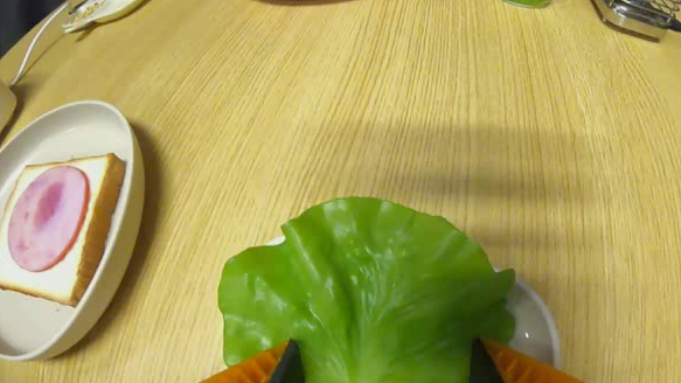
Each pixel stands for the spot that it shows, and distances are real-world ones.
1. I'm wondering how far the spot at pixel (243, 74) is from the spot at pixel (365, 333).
~0.224 metres
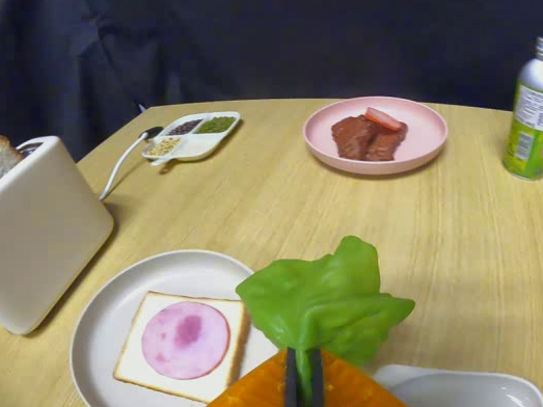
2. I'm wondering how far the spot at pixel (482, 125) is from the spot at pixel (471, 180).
~0.157 metres
